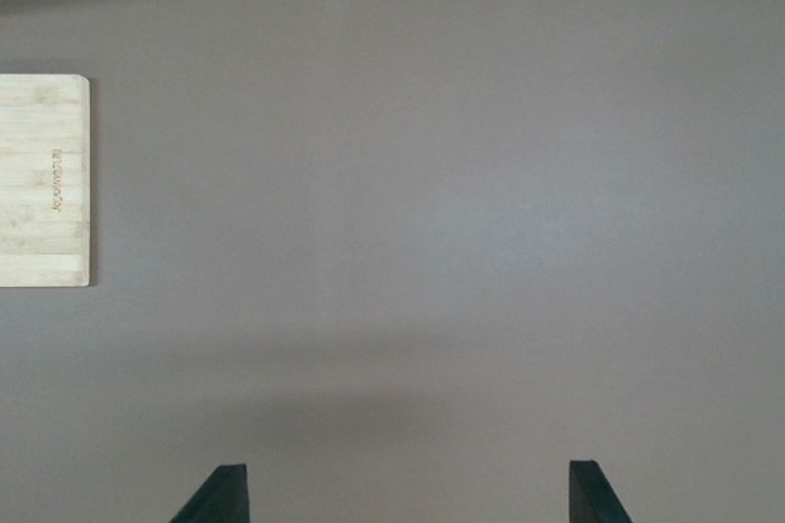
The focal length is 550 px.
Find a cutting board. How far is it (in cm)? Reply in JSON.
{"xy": [40, 111], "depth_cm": 60.8}
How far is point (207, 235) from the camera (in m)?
0.622
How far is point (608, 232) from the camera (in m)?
0.621
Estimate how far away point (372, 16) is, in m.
0.622
